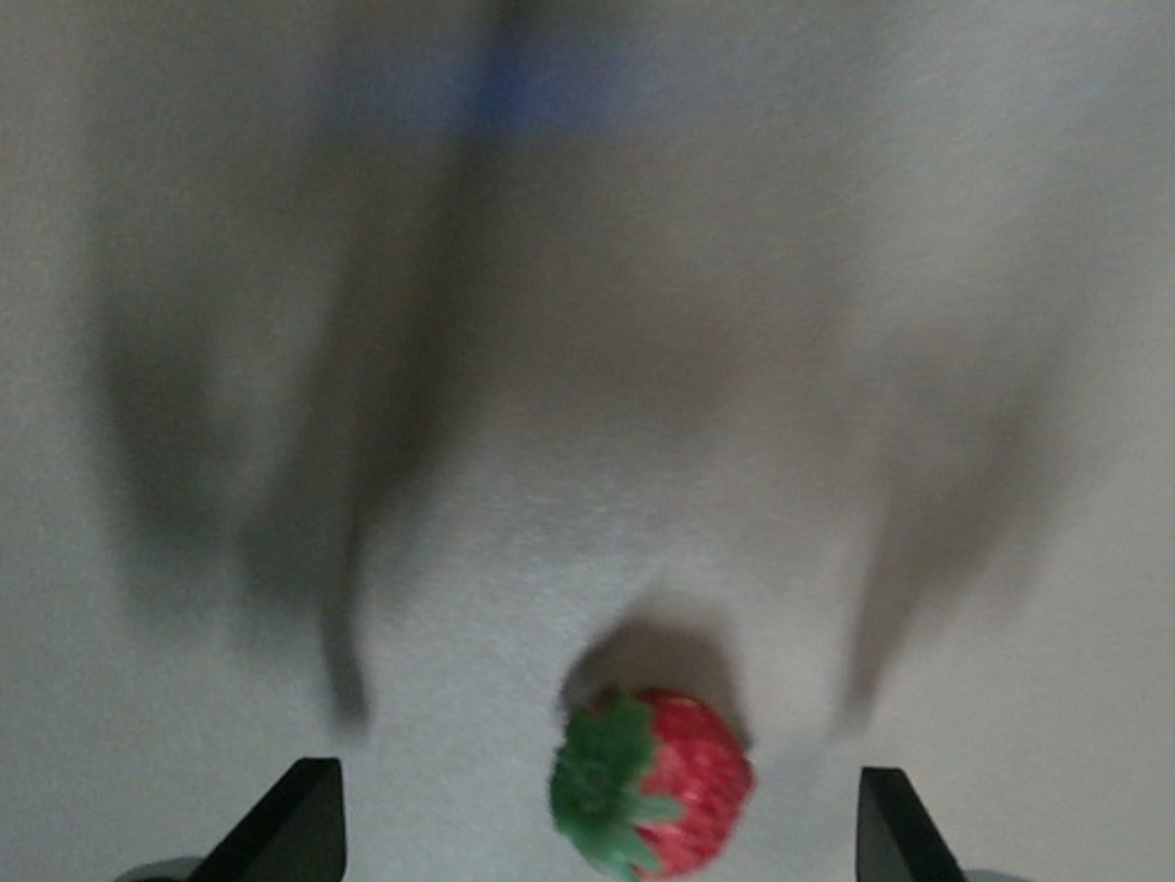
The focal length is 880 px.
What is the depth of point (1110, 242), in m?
0.12
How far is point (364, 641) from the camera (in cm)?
14.9
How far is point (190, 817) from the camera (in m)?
0.17
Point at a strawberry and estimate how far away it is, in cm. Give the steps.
Position in the image: (652, 783)
Edge pixels: (606, 872), (687, 696)
Size in pixels = sqrt((687 - 606)^2 + (872 - 696)^2) = 194 px
Actual size: about 3.3 cm
Depth = focal length * actual size / size in pixels = 880 * 3.3 / 194 = 15.0 cm
